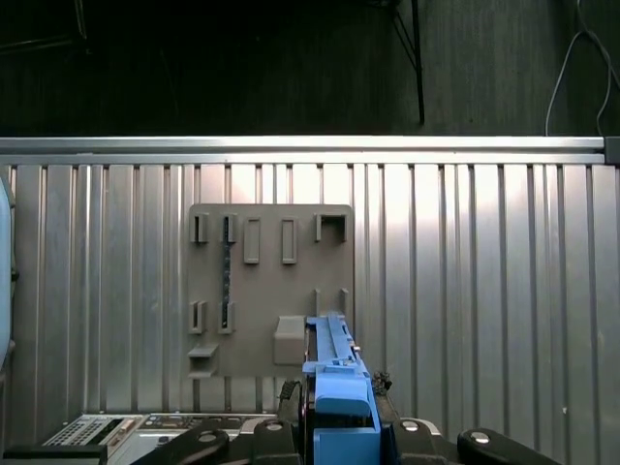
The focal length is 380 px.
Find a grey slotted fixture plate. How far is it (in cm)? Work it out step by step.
Pixel: (292, 251)
Edge pixels: (270, 205), (270, 374)
Apparent span = 374 - 205 = 169 px
Physical span ~ 21.0 cm
Distance = focal length * physical span / apparent span = 380 * 21.0 / 169 = 47.2 cm
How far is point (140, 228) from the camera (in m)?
0.488
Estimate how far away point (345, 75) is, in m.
1.295
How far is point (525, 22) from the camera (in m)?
1.301
